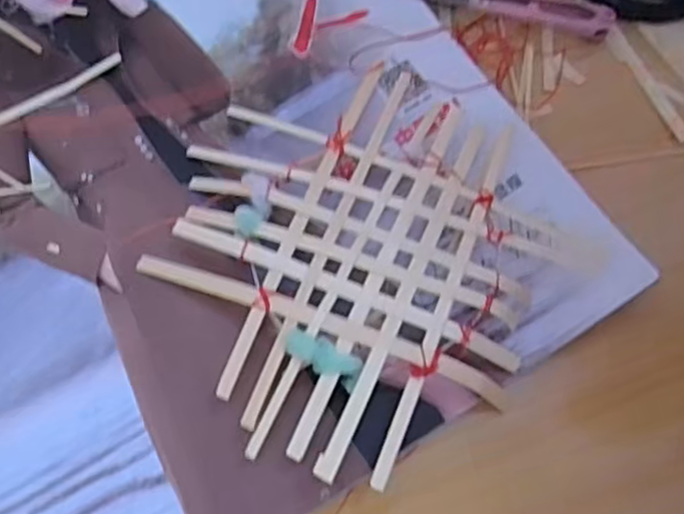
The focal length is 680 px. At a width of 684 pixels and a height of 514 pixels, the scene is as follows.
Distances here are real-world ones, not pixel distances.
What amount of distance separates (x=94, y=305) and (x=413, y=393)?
136mm

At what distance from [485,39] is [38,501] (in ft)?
0.931

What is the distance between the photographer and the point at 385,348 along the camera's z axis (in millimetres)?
260

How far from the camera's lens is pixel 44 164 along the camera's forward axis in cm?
30.0

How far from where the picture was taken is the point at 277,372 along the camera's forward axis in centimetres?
25.9

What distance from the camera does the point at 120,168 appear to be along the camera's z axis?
30.3 cm

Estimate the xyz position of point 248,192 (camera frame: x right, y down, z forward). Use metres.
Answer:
(-0.039, -0.025, 0.288)

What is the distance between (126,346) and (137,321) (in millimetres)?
11

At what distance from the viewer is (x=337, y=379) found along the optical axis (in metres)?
0.258

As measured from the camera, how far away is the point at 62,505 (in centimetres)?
24.4

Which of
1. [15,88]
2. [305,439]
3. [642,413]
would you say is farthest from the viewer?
[15,88]

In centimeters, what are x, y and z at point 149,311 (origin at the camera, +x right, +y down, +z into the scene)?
(-8.0, 2.3, 27.8)

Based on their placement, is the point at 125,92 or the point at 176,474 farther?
the point at 125,92

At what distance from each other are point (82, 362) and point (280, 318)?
8.4 cm

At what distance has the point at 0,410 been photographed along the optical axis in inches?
10.09

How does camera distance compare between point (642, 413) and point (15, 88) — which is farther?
point (15, 88)

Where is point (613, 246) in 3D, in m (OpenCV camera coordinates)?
(0.113, -0.002, 0.294)

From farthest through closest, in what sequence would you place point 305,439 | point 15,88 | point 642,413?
point 15,88, point 642,413, point 305,439

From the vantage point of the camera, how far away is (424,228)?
0.927 ft

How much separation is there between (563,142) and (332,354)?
0.516ft

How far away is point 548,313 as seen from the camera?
0.937 feet

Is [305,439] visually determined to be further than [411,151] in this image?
No

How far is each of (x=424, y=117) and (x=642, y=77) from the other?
0.110m
